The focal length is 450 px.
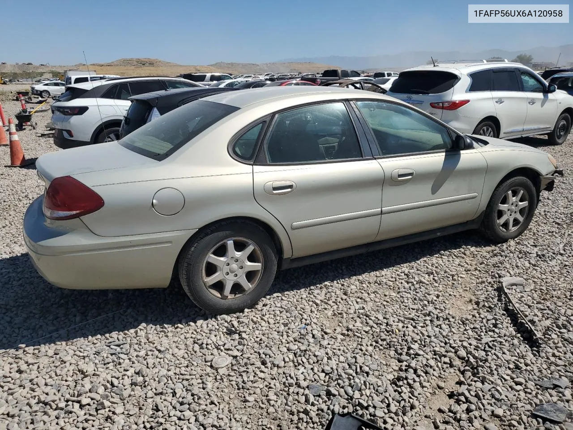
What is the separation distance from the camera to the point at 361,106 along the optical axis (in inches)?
152

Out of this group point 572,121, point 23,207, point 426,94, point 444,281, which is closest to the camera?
point 444,281

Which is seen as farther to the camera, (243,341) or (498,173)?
(498,173)

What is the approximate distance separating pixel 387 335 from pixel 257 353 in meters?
0.94

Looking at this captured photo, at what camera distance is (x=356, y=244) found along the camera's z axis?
3.86 metres

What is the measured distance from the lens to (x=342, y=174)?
11.7 feet

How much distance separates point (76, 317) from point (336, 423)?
6.95 feet

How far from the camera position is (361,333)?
128 inches

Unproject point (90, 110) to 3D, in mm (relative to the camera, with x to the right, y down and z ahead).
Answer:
(-3745, -1999, 8656)

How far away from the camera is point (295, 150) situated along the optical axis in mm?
3490

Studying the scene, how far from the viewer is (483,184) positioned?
4.32 metres

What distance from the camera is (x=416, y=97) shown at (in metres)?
8.05

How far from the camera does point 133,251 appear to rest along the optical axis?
2996 millimetres

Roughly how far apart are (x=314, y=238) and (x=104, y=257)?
5.07 ft

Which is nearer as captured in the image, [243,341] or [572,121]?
[243,341]

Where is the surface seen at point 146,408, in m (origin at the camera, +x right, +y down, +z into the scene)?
(-0.79, 1.09, 2.55)

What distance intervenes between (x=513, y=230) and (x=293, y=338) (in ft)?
9.39

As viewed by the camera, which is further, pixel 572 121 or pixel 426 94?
pixel 572 121

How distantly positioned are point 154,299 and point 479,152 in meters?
3.24

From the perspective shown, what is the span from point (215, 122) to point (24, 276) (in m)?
2.27

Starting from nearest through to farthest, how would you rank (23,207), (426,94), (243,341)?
(243,341)
(23,207)
(426,94)

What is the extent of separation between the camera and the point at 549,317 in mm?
3434

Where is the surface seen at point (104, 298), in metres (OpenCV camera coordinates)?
(-1.48, 0.68, 3.67)
